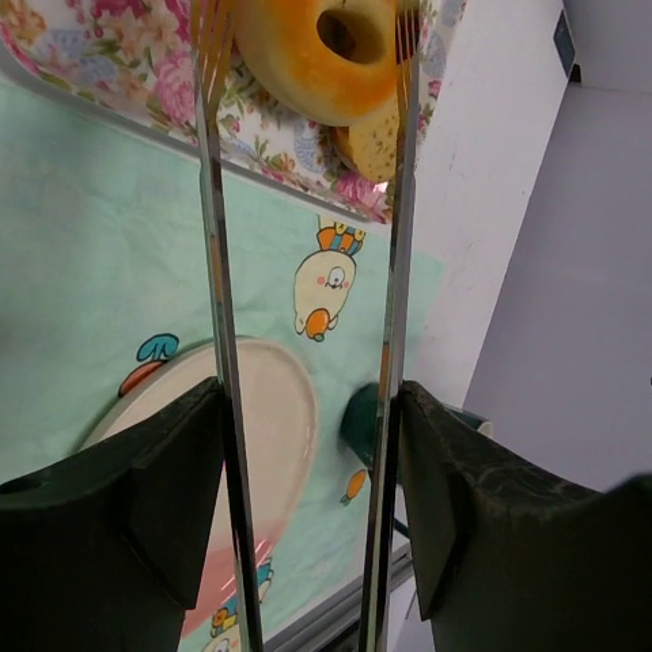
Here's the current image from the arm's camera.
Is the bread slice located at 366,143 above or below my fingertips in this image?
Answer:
above
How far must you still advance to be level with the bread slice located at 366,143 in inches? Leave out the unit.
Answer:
8.2
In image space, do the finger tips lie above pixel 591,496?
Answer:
yep
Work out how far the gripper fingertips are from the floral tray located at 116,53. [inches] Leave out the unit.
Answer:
6.3
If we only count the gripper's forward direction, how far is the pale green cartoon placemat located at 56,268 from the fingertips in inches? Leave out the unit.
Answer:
2.9
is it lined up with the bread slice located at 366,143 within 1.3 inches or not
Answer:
nope
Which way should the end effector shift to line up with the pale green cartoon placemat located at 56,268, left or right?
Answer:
left
